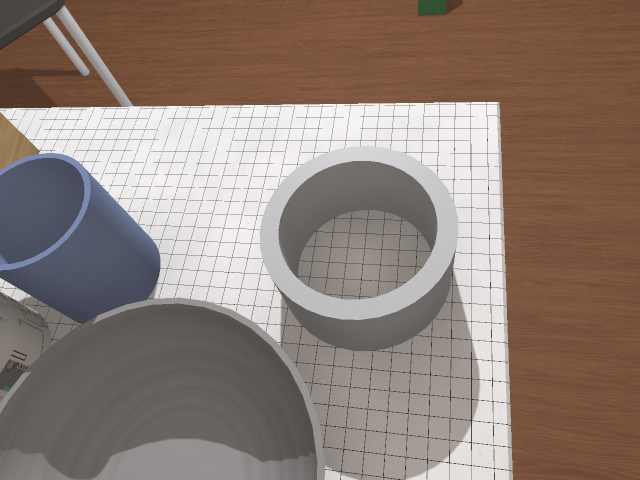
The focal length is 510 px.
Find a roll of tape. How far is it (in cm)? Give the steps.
Location: (345, 193)
Endpoints: (341, 347), (372, 146)
Size in the image = sqrt((372 - 341)^2 + (347 - 146)^2) = 203 px
True size ≈ 10.4 cm
Distance from the camera = focal length * true size / size in the image = 510 * 10.4 / 203 = 26.1 cm
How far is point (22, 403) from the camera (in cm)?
23.7
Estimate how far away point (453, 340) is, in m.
0.26
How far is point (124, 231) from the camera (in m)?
0.27
